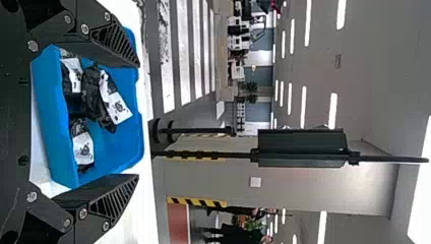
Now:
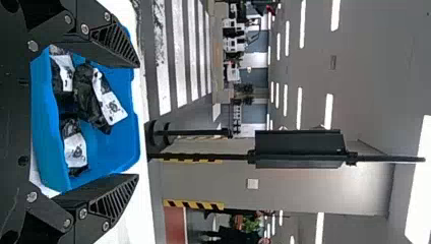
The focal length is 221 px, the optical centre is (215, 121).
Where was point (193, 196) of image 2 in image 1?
[196, 194]
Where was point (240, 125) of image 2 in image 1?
[244, 123]
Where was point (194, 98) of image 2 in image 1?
[198, 96]
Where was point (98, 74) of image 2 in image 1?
[104, 76]
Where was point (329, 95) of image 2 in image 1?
[334, 94]
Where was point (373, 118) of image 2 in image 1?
[378, 118]
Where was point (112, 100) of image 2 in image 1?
[117, 100]
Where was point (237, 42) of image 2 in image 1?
[241, 40]
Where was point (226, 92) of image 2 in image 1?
[230, 89]
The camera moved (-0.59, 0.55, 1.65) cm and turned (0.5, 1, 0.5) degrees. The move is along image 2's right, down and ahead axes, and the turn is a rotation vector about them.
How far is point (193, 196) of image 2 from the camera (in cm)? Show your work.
In image 1: (196, 194)
Lens distortion: small
Without the rotation = (196, 194) rotated by (-0.5, -1, -0.5) degrees = (193, 196)
Disparity in x = 193 - 193 = 0 px, too small to triangulate
Depth ≈ 277.2 cm
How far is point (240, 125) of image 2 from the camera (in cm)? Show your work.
In image 1: (244, 123)
Lens distortion: small
Without the rotation = (244, 123) rotated by (-0.5, -1, -0.5) degrees = (240, 125)
Disparity in x = 240 - 240 = 0 px, too small to triangulate
Depth ≈ 1140.2 cm
